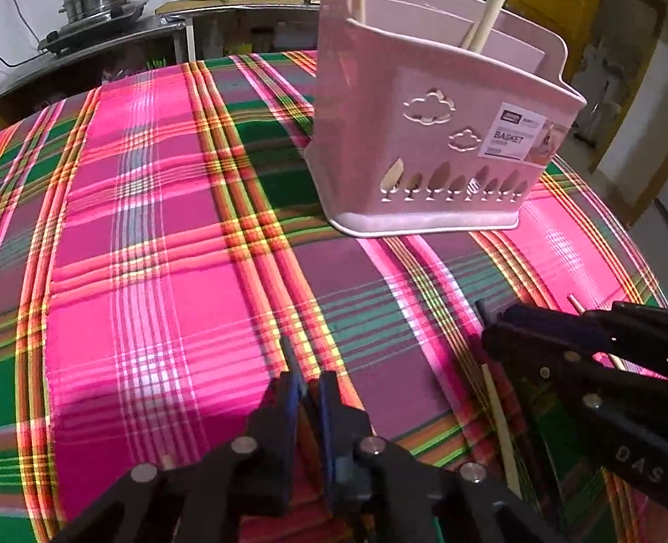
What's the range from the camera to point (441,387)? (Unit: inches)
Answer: 5.1 inches
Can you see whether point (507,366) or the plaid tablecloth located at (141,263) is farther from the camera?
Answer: The plaid tablecloth located at (141,263)
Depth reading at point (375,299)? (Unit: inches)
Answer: 6.0 inches
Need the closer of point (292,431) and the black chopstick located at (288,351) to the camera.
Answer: Point (292,431)
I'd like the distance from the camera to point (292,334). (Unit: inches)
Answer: 5.3 inches
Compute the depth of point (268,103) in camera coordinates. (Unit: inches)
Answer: 10.6 inches
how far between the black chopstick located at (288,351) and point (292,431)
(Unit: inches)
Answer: 1.9 inches
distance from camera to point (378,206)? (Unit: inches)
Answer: 6.7 inches
